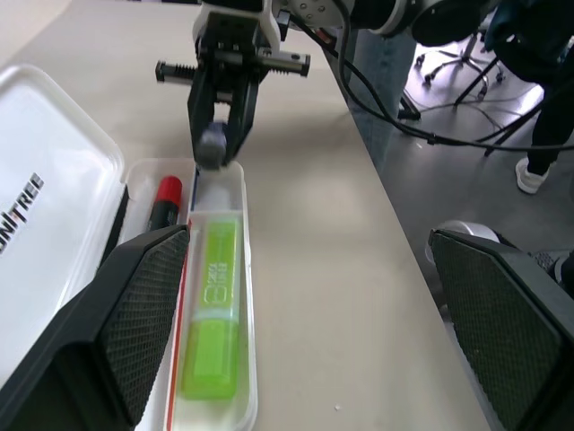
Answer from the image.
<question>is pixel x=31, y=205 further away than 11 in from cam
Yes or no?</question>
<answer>no</answer>
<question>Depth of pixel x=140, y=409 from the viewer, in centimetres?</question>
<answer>6.8 cm</answer>
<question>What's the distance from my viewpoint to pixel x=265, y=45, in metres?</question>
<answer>0.257 m</answer>
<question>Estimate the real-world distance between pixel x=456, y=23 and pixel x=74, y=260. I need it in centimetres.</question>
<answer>33.9 cm</answer>
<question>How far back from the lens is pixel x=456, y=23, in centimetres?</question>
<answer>29.3 cm</answer>
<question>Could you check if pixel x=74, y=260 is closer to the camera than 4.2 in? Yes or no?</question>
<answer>no</answer>
